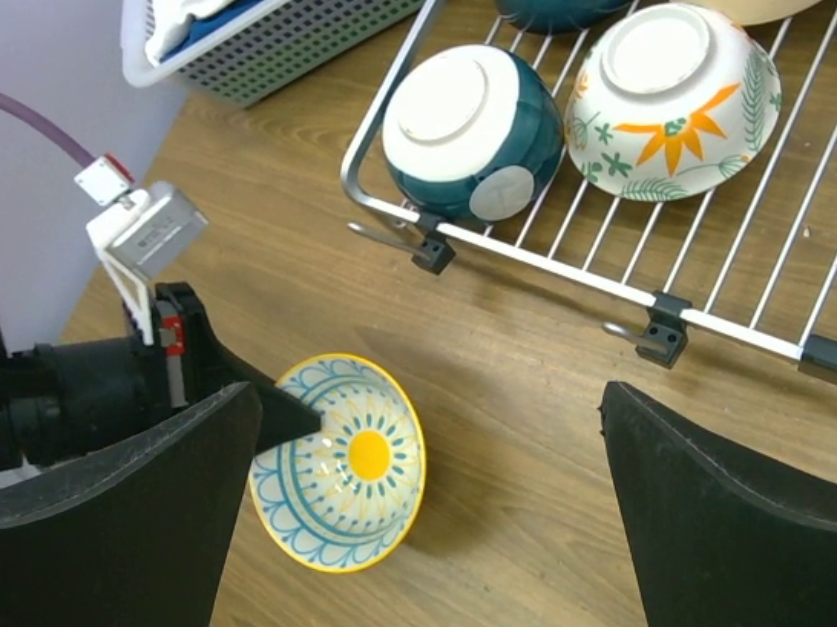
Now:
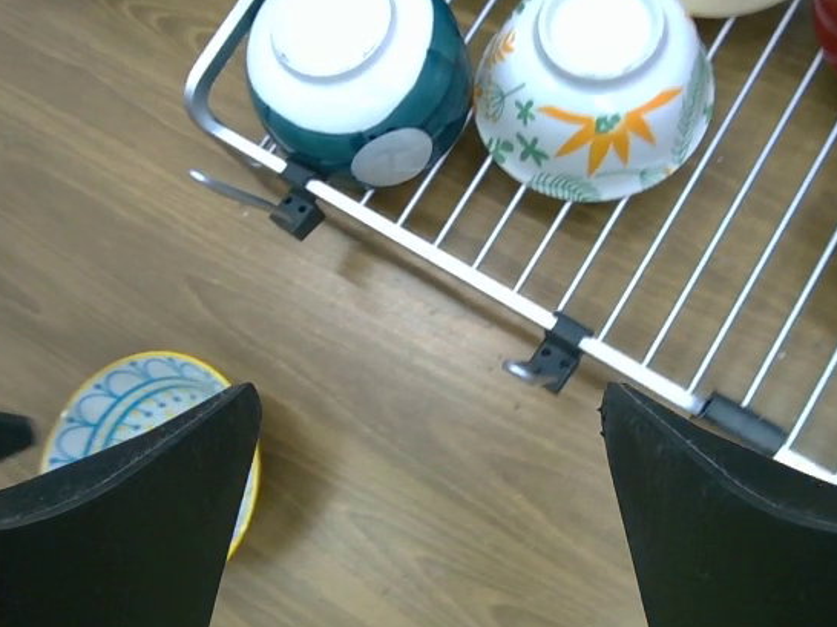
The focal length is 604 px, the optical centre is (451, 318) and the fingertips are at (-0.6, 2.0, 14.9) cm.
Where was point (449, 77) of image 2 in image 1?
[539, 121]
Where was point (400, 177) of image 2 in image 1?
[511, 210]
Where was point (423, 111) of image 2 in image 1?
[520, 150]
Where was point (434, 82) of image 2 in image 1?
[526, 126]
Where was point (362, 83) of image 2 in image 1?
[468, 137]
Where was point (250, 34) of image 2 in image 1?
[383, 123]
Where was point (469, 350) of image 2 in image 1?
[594, 351]
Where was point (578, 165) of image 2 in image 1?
[659, 168]
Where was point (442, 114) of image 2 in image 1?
[537, 152]
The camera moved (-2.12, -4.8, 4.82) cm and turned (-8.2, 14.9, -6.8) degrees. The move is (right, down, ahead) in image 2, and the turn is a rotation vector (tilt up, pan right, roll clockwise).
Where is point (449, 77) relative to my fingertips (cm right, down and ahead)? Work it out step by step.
Match in image 1: (539, 121)
Lens distortion: small
With the camera's turn undone = (539, 121) rotated by (8.2, -14.9, 6.8) degrees = (411, 25)
Shift in y = 25 - 77 = -52 px
Pixels from centre = 25 - 318 = -293 px
Depth = (focal length × move down - pixels from centre × move ahead) / shift = (604 × (-4.8) - (-293) × 4.82) / (-52) = (-2899.2 - (-1412.26)) / (-52) = -1486.94 / (-52) = 28.6 cm
Right of the camera = (x - centre x) × depth / focal length = (449 - 451) × 28.6 / 604 = -0.1 cm
Down from the camera = (y - centre y) × depth / focal length = (77 - 318) × 28.6 / 604 = -11.4 cm
Offset = (right, down, depth) - fingertips = (-0.1, -11.4, 28.6) - (-0.6, 2.0, 14.9) = (0.5, -13.4, 13.7) cm
Would closing now pinch that exact spot? no
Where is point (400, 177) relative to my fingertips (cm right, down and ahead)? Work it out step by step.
Match in image 1: (511, 210)
Lens distortion: small
With the camera's turn undone = (511, 210) rotated by (8.2, -14.9, 6.8) degrees = (371, 115)
Shift in y = 115 - 177 = -62 px
Pixels from centre = 115 - 318 = -203 px
Depth = (focal length × move down - pixels from centre × move ahead) / shift = (604 × (-4.8) - (-203) × 4.82) / (-62) = (-2899.2 - (-978.46)) / (-62) = -1920.74 / (-62) = 31.0 cm
Right of the camera = (x - centre x) × depth / focal length = (400 - 451) × 31.0 / 604 = -2.6 cm
Down from the camera = (y - centre y) × depth / focal length = (177 - 318) × 31.0 / 604 = -7.2 cm
Offset = (right, down, depth) - fingertips = (-2.6, -7.2, 31.0) - (-0.6, 2.0, 14.9) = (-2.0, -9.2, 16.1) cm
Would closing now pinch that exact spot? no
